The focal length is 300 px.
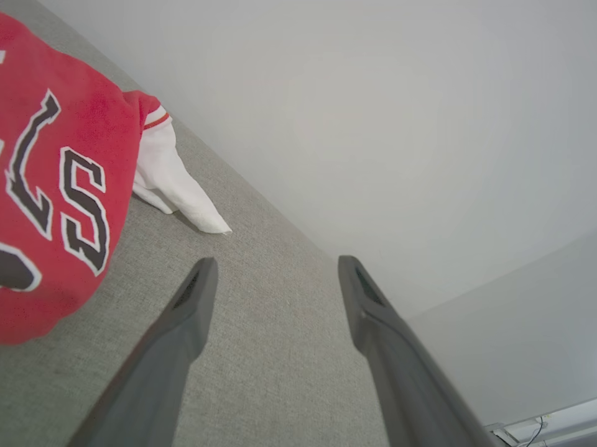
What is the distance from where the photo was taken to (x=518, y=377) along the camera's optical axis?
1.067m

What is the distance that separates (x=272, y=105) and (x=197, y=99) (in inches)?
5.03

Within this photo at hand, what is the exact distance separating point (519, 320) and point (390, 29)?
2.827 feet

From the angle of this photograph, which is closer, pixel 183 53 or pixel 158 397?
pixel 158 397

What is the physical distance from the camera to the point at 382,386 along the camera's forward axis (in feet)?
0.227

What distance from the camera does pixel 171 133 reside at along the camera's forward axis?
254 millimetres

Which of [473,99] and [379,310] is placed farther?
[473,99]

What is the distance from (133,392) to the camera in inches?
2.33

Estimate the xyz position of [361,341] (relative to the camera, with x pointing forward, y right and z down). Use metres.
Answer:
(0.082, 0.017, 0.032)

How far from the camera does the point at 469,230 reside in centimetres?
68.8

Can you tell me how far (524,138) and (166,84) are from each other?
0.640 meters

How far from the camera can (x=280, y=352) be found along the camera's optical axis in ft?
0.842

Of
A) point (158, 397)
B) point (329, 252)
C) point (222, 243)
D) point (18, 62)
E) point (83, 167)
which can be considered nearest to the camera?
point (158, 397)

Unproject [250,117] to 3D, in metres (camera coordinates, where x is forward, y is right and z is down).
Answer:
(0.543, -0.084, -0.186)

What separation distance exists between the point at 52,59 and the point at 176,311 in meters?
0.170

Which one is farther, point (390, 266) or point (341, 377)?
point (390, 266)

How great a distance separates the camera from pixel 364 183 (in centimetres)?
61.8

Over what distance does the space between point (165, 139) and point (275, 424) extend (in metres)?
0.234

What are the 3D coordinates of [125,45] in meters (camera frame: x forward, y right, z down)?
(0.472, -0.271, -0.282)

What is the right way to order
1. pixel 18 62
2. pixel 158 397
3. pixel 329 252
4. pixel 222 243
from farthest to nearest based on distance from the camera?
1. pixel 329 252
2. pixel 222 243
3. pixel 18 62
4. pixel 158 397

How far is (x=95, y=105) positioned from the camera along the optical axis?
179 millimetres

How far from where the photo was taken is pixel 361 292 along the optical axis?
0.088 meters

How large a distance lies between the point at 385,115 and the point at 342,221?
8.98 inches
